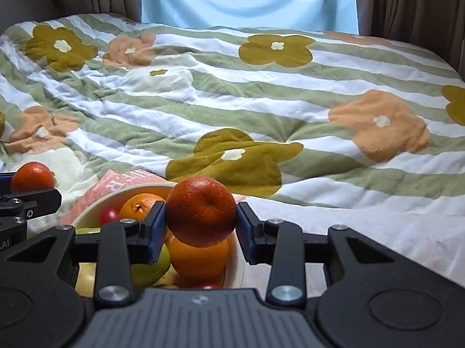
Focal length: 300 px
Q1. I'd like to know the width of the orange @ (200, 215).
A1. 31 mm.

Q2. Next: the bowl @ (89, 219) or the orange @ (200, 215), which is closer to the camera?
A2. The orange.

